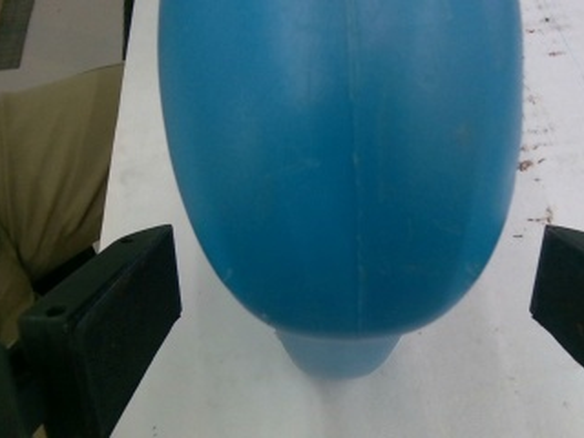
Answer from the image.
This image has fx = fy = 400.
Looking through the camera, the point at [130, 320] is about 8 centimeters away.
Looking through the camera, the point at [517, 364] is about 18 centimeters away.
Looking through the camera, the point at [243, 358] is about 19 centimeters away.
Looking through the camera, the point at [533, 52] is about 25 centimeters away.
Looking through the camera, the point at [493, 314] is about 19 centimeters away.
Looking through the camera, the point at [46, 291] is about 44 centimeters away.
